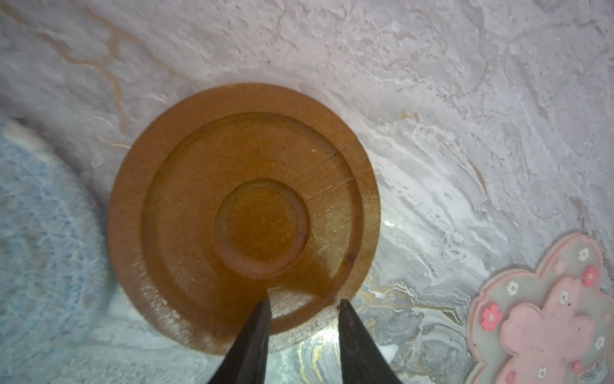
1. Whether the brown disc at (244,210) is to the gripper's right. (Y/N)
N
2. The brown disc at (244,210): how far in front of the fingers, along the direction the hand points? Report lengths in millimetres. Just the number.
19
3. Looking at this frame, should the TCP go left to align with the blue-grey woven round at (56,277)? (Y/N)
Y
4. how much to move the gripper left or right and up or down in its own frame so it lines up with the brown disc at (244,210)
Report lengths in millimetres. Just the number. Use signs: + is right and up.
-25, 37
